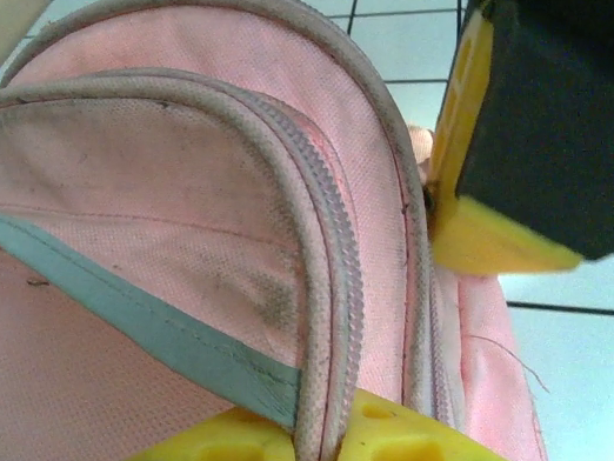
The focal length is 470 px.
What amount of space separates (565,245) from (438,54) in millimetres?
351

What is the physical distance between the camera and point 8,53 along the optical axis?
1.901ft

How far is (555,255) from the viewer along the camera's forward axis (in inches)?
4.18

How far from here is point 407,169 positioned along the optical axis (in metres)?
0.11

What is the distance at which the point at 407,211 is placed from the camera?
113 mm

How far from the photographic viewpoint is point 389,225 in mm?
110

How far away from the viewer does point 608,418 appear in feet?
0.76

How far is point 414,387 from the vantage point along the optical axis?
10.3cm

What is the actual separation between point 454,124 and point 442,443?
0.07 metres

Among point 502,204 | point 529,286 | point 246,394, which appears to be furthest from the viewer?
point 529,286

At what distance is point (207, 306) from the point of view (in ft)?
0.28

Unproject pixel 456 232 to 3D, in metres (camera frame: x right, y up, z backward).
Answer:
(0.036, -0.001, -0.115)

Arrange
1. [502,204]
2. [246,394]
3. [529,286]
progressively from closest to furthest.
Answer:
[246,394] → [502,204] → [529,286]

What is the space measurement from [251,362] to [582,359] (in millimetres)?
239

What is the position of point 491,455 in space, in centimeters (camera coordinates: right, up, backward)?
(2.8, -3.4, -6.9)

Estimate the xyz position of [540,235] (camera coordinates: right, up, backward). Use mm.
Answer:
(51, -1, -103)

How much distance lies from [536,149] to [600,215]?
21 mm

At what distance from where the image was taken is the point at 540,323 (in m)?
0.27

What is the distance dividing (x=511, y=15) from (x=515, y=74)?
0.033ft

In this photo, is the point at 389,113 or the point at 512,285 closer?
the point at 389,113

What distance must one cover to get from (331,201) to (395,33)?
16.07 inches

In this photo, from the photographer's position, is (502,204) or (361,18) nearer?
(502,204)

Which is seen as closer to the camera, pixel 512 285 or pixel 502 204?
pixel 502 204
